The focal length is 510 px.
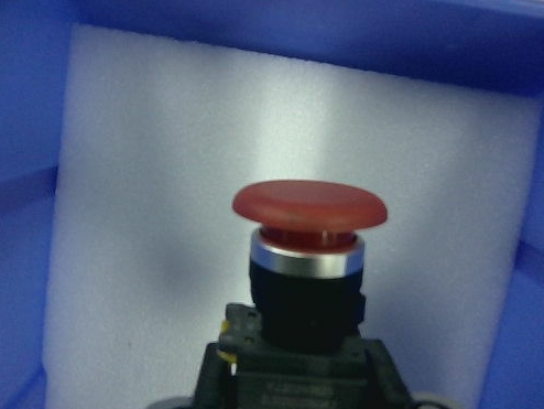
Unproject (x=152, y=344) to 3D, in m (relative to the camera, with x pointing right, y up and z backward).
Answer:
(-0.048, -0.056, -0.205)

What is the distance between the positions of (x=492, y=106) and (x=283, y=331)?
0.379 feet

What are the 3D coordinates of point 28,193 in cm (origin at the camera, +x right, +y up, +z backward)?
(-8.2, 0.4, -17.0)

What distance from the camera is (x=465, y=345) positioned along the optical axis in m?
0.203

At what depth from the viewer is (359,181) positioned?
0.632 ft

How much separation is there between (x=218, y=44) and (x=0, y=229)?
0.097 metres

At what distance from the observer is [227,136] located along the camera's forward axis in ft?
0.624

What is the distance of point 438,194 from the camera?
7.60 inches

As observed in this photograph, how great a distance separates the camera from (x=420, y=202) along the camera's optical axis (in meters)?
0.194

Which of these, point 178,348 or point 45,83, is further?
point 178,348

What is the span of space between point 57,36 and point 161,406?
0.123 metres

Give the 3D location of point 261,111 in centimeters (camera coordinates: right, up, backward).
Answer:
(-0.4, 3.4, -18.9)

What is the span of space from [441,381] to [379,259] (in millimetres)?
55

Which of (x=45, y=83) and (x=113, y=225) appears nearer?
(x=45, y=83)

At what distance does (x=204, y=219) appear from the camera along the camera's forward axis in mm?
196

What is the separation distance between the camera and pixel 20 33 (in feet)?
0.477

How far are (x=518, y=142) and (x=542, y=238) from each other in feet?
0.117

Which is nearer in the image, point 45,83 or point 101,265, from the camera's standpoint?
point 45,83

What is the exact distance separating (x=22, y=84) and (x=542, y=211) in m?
0.178

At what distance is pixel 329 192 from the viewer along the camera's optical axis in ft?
0.495

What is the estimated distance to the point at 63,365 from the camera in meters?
0.206
